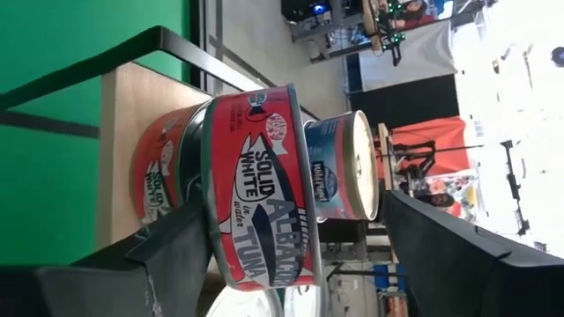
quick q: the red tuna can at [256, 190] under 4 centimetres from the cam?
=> no
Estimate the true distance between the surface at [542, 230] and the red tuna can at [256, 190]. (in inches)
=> roughly 185.8 inches
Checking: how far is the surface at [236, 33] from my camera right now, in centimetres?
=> The surface at [236, 33] sits about 209.9 centimetres away.
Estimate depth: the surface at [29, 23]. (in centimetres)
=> Somewhere near 23.2 centimetres.
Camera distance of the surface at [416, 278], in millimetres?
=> Depth: 86 millimetres.
